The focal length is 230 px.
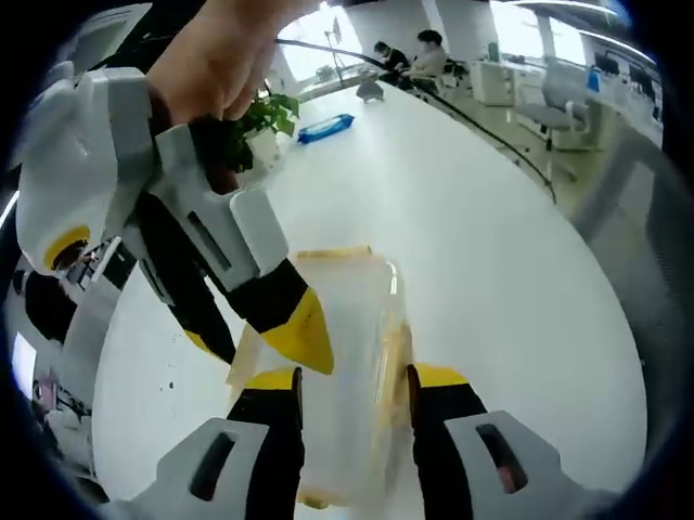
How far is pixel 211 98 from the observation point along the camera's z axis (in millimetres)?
63

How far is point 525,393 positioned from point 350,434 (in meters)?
0.147

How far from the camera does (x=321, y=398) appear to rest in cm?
17.6

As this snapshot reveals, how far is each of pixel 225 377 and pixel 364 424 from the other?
0.169 meters

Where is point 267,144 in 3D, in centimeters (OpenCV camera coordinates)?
(-22.2, -29.7, 50.6)

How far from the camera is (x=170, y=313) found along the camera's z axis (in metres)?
0.318

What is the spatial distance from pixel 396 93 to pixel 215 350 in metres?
1.112

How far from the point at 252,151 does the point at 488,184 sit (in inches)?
20.79

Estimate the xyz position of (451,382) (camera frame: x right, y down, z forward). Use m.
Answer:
(0.041, 0.051, 0.081)

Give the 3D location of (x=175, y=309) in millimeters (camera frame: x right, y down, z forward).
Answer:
(-110, 30, 108)

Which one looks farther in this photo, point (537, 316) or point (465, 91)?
point (465, 91)

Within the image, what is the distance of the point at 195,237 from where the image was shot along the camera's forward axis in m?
0.071

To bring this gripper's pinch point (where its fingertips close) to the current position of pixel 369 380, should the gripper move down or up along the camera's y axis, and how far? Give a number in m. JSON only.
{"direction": "down", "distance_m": 0.051}

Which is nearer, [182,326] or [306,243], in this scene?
[182,326]

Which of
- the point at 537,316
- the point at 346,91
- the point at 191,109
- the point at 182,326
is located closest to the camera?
the point at 191,109

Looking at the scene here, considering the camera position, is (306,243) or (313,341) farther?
(306,243)

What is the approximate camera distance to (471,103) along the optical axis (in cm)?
252.2

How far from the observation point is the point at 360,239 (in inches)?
11.28

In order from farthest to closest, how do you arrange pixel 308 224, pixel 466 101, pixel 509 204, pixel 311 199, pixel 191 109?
pixel 466 101 → pixel 311 199 → pixel 308 224 → pixel 509 204 → pixel 191 109

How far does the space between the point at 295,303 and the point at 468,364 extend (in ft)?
0.497

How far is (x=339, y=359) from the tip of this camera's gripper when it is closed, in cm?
8.3

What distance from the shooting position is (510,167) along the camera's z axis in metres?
0.297

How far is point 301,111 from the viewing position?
3.759 feet

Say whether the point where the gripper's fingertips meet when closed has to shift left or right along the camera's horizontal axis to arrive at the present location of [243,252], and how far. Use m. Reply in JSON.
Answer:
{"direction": "left", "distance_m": 0.037}

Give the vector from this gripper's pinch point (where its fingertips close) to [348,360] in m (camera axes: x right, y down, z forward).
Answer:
(-0.002, 0.039, 0.069)

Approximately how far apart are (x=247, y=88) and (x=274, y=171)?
50.4cm

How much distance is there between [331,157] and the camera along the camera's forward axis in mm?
486
